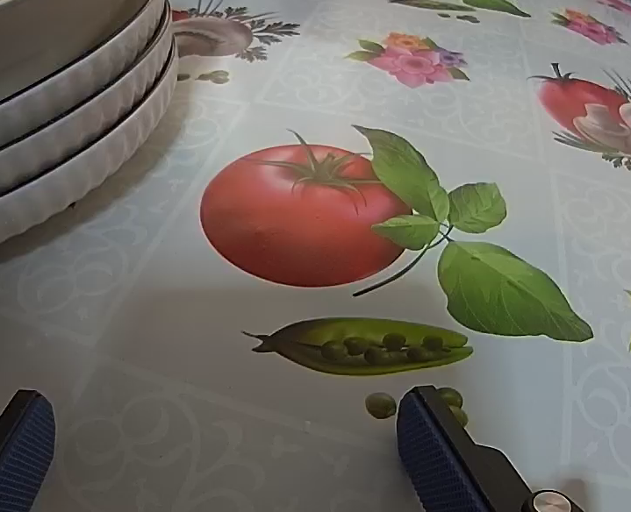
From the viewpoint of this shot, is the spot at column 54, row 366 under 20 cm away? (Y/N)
Y
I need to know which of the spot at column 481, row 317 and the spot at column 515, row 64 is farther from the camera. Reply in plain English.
I think the spot at column 515, row 64.
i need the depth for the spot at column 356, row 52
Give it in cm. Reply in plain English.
25.3 cm.
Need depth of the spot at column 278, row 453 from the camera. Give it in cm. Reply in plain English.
Close to 11.9 cm.
